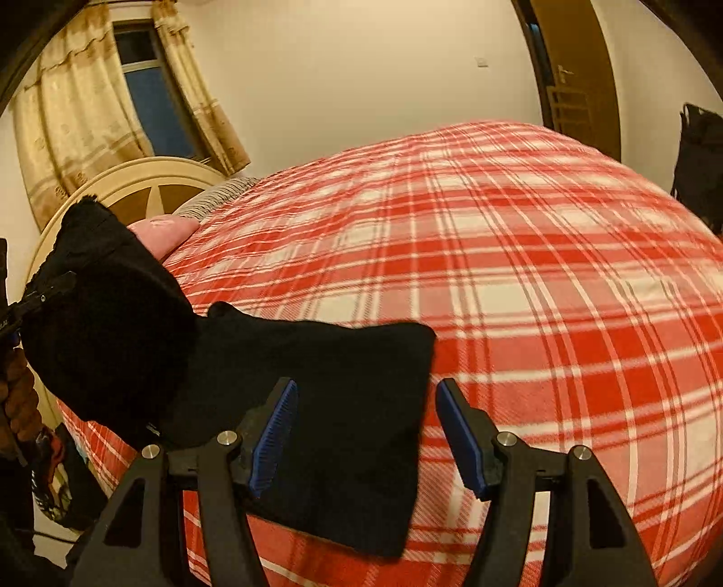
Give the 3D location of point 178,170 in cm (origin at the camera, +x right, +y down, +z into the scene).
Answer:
(-110.8, -83.5, 123.0)

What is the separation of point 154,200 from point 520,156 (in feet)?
5.379

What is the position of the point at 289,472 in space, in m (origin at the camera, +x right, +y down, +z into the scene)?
(-0.051, 0.112, 0.163)

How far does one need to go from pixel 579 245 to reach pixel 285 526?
39.3cm

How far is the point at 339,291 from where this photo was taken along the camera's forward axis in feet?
1.021

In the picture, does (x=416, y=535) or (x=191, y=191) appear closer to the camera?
(x=416, y=535)

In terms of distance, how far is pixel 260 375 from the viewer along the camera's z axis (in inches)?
9.29

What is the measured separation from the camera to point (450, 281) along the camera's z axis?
26.6 cm

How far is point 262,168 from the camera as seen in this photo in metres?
2.127

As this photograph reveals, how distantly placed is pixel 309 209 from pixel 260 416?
598 millimetres

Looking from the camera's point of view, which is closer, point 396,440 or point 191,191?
point 396,440

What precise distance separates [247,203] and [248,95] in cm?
169.4

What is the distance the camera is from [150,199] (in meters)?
1.072

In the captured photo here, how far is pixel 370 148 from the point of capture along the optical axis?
113.3cm

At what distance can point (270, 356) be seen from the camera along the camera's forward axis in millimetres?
248

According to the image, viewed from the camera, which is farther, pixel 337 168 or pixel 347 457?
pixel 337 168

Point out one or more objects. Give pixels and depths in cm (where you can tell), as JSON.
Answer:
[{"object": "pink pillow", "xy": [166, 235], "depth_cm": 79.1}, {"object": "headboard", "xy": [135, 180]}, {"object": "black pants", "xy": [326, 406], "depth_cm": 19.4}, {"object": "bed", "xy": [564, 294], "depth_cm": 20.5}]

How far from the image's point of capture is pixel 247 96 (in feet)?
5.589
